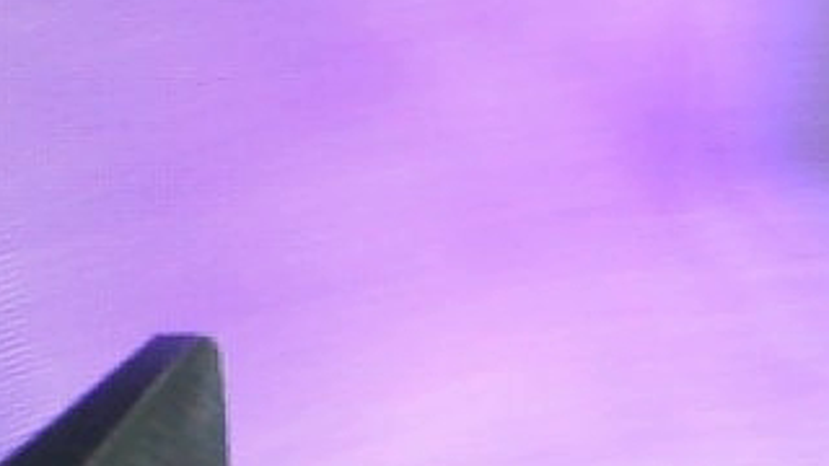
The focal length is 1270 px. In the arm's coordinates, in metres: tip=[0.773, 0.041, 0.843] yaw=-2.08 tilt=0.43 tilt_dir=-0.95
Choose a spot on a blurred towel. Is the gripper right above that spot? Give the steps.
Blurred towel: pixel (395, 169)
Where the gripper would land: (414, 280)
Gap right in the image ≈ -0.004 m
Gap up in the image ≈ 0.020 m
Image right, in the arm's axes = (cos(yaw), sin(yaw)) = (cos(-2.08), sin(-2.08)) = (-0.487, -0.873)
Image up, in the arm's axes = (-sin(yaw), cos(yaw)) = (0.873, -0.487)
Move = gap right * image right + gap up * image up = -0.004 * (-0.487, -0.873) + 0.020 * (0.873, -0.487) = (0.019, -0.006) m
Target = tip + move = (0.773, 0.041) + (0.019, -0.006) = (0.792, 0.035) m
Distance to move = sqrt(0.019^2 + (-0.006)^2) = 0.01992 m
Lined up (within 0.02 m)? 0.01992 < 0.02, so yes
